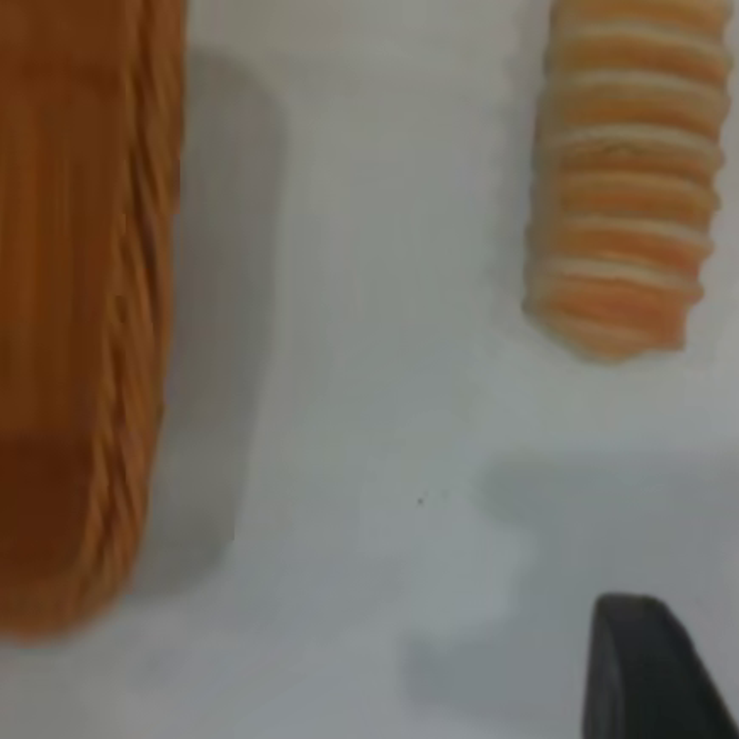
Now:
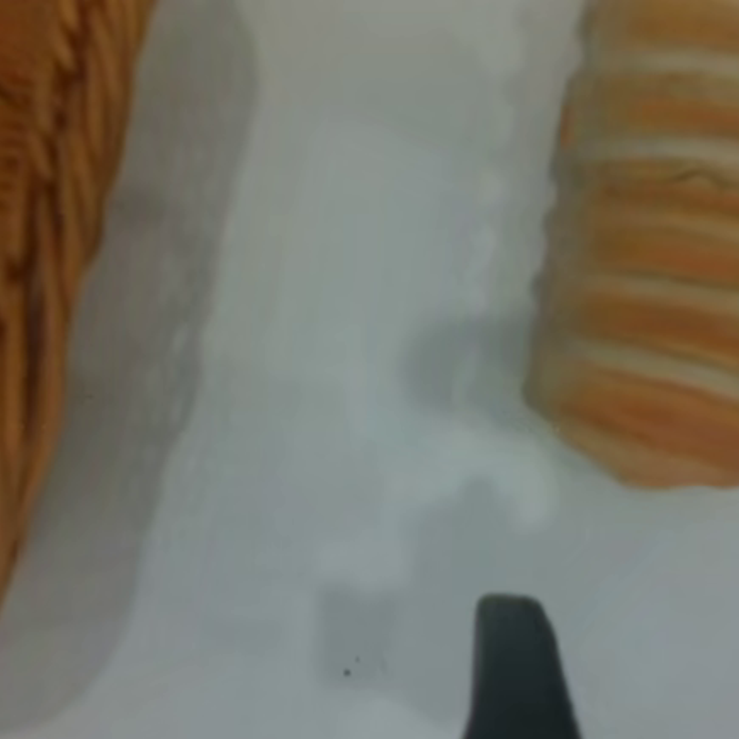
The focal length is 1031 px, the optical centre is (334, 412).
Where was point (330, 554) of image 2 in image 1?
[396, 429]
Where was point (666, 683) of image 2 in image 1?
[635, 503]
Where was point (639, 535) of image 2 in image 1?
[609, 402]
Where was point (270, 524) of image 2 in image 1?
[354, 410]
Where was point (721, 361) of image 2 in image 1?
[644, 263]
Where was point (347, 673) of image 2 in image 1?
[412, 510]
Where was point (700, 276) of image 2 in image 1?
[627, 210]
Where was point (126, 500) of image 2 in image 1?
[254, 400]
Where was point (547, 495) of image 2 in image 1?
[544, 379]
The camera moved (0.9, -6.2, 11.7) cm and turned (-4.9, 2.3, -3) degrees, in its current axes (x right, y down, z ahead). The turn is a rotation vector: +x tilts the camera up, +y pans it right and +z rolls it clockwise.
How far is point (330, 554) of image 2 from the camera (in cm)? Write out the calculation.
Same point in image 1: (396, 429)
Lens distortion: small
Without the rotation = (396, 429) rotated by (4.9, -2.3, 3) degrees = (356, 343)
Parallax in y = 343 - 554 = -211 px
Pixels from centre = 343 - 412 = -69 px
Depth = (focal length · move down - pixels from centre · move ahead) / parallax = (1031 · (-6.2) - (-69) · 11.7) / (-211) = (-6392.2 - (-807.3)) / (-211) = -5584.9 / (-211) = 26.5 cm
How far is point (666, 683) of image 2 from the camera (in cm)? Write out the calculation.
Same point in image 1: (635, 503)
Lens distortion: small
Without the rotation = (635, 503) rotated by (4.9, -2.3, 3) degrees = (587, 428)
Parallax in y = 428 - 683 = -255 px
Pixels from centre = 428 - 412 = 16 px
Depth = (focal length · move down - pixels from centre · move ahead) / parallax = (1031 · (-6.2) - 16 · 11.7) / (-255) = (-6392.2 - 187.2) / (-255) = -6579.4 / (-255) = 25.8 cm
